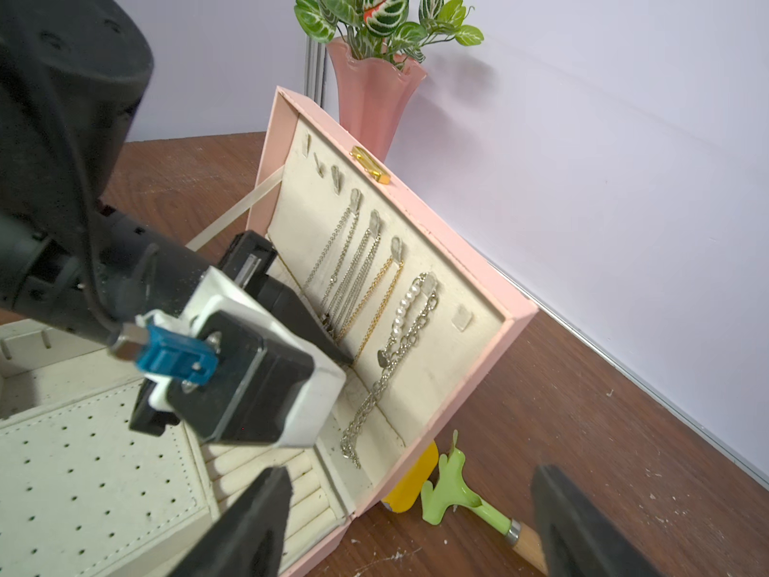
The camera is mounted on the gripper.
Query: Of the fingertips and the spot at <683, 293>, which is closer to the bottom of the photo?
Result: The fingertips
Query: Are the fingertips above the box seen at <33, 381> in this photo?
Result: No
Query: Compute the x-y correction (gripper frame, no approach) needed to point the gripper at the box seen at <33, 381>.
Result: Left: 11.6 inches; down: 3.4 inches
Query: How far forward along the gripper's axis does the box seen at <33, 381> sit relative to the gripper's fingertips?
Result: 5.3 inches
